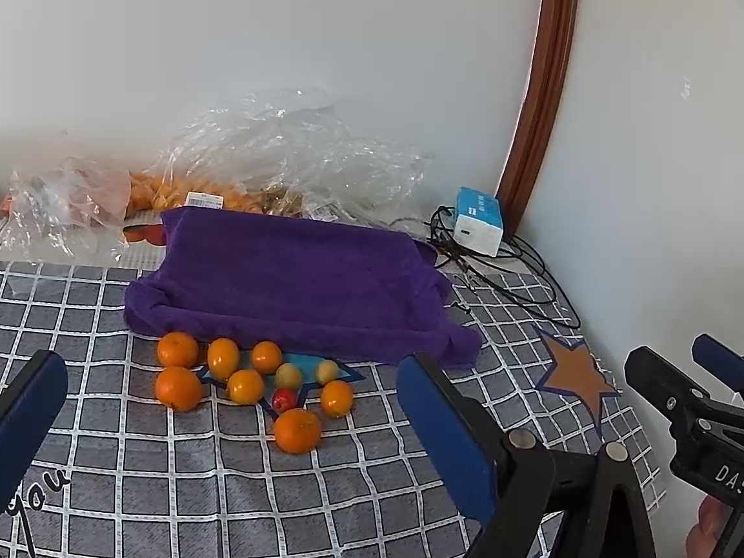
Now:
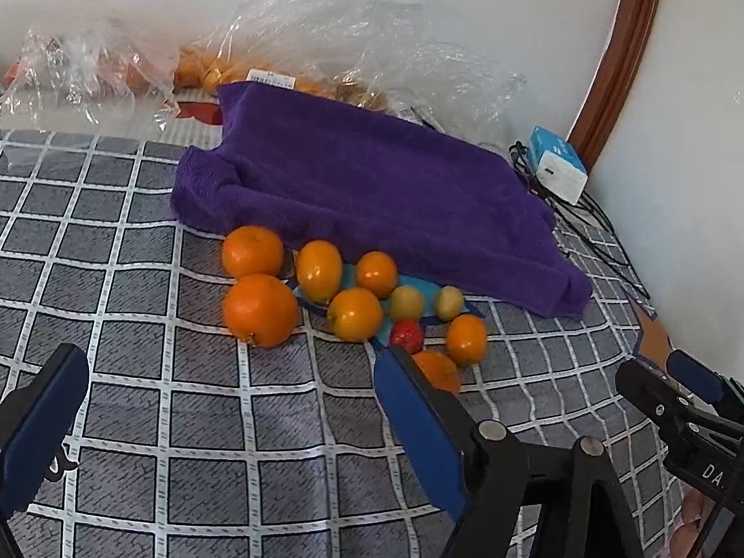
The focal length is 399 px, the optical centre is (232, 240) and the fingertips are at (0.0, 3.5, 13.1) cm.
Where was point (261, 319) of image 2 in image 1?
[175, 395]
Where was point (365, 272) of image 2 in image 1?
[256, 357]
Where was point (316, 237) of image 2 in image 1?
[221, 336]
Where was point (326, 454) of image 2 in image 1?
[218, 474]
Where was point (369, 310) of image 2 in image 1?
[253, 384]
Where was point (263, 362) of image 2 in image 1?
[182, 420]
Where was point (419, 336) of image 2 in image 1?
[292, 399]
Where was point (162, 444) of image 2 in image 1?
[120, 468]
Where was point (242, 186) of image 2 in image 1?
[168, 305]
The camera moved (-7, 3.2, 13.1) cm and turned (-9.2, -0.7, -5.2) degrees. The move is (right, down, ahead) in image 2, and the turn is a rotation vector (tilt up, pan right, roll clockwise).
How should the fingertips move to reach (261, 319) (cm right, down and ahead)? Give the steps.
In image 1: (175, 395)
Lens distortion: too large to triangulate
Depth ≈ 20.7 cm
Right of the camera = (x − centre x) × depth ÷ focal length = (261 − 232) × 20.7 ÷ 399 = 1.5 cm
Down from the camera = (y − centre y) × depth ÷ focal length = (319 − 240) × 20.7 ÷ 399 = 4.1 cm
From the fingertips = (right, down, depth) − fingertips = (1.5, 4.1, 20.7) − (0.0, 3.5, 13.1) = (1.5, 0.6, 7.6) cm
If I closed now, would that point be between the fingertips? no
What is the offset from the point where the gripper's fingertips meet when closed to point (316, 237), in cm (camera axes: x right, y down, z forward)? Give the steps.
In image 1: (221, 336)
Lens distortion: small
Without the rotation = (221, 336) rotated by (9.2, 0.7, 5.2) degrees = (221, 269)
Disparity in x = 221 − 316 = -95 px
Pixels from centre = 221 − 232 = -11 px
Depth = (focal length × move right − pixels from centre × move ahead) ÷ disparity = (399 × (-7) − (-11) × 13.1) ÷ (-95) = (-2793 − (-144.1)) ÷ (-95) = -2648.9 ÷ (-95) = 27.9 cm
Right of the camera = (x − centre x) × depth ÷ focal length = (316 − 232) × 27.9 ÷ 399 = 5.9 cm
Down from the camera = (y − centre y) × depth ÷ focal length = (237 − 240) × 27.9 ÷ 399 = -0.2 cm
From the fingertips = (right, down, depth) − fingertips = (5.9, -0.2, 27.9) − (0.0, 3.5, 13.1) = (5.9, -3.7, 14.8) cm
If I closed now, would that point be between the fingertips? no
